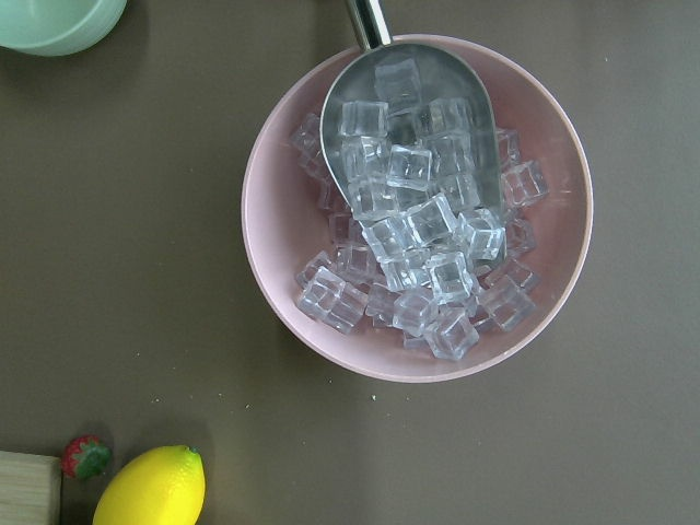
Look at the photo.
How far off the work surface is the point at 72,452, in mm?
It's 26 millimeters up.
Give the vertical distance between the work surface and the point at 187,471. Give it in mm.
Its height is 37 millimeters.
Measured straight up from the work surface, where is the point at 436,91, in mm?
Its height is 90 millimeters.
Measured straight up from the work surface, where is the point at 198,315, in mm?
Its height is 0 millimeters.
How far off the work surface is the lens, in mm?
It's 386 millimeters up.
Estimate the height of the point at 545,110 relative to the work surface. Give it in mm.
Its height is 89 millimeters.
